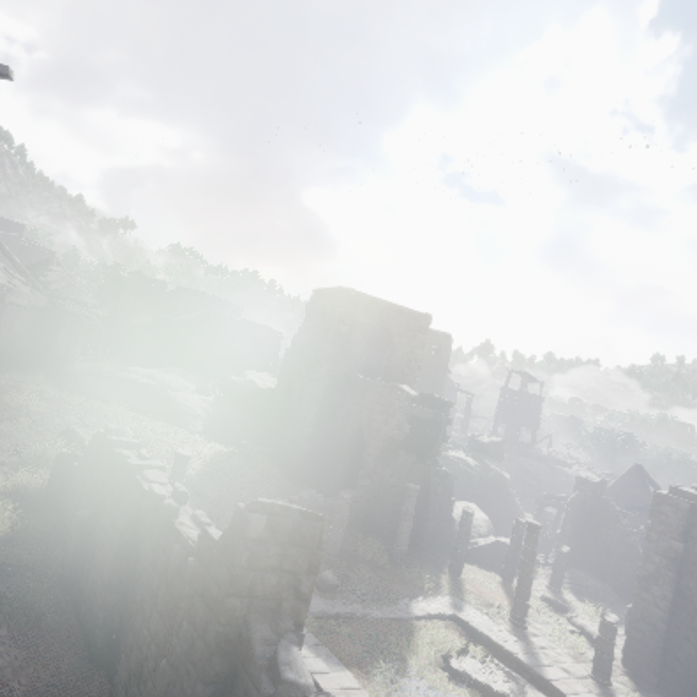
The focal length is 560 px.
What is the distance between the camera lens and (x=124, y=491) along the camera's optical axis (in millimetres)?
12966

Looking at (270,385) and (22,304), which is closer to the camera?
(22,304)

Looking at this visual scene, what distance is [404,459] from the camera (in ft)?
91.4

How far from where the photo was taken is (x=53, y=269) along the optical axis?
1571 inches

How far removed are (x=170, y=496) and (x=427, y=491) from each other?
1872cm

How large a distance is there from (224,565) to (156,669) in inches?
126

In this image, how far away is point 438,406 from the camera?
29.2 m

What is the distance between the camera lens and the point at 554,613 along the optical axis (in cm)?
2700

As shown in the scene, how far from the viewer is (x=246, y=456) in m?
30.3

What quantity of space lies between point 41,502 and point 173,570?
12.5 m

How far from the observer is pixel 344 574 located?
22254 mm

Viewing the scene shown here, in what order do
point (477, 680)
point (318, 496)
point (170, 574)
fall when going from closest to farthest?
point (170, 574), point (477, 680), point (318, 496)

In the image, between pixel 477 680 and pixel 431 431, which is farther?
pixel 431 431

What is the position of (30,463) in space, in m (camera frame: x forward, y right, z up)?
(21.17, -12.15, -4.32)

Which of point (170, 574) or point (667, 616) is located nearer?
point (170, 574)

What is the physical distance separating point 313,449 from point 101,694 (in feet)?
63.2

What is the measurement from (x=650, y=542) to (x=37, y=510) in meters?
21.9

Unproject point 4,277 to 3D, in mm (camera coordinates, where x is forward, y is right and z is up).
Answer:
(29349, -18871, 3882)

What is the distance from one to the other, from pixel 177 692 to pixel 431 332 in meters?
41.7

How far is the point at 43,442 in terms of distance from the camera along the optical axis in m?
21.4

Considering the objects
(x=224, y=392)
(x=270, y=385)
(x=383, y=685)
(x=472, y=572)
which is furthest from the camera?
(x=224, y=392)

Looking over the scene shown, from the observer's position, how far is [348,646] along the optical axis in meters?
17.8

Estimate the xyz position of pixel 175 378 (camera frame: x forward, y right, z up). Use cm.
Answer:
(3605, -1127, -184)
